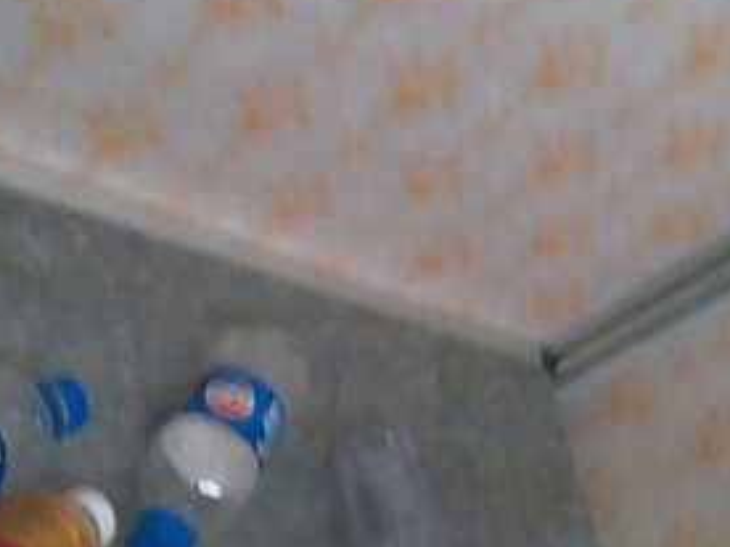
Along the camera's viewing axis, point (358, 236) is 78 centimeters out.
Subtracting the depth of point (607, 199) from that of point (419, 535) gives -19 centimeters.
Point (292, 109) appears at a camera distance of 65 centimeters.
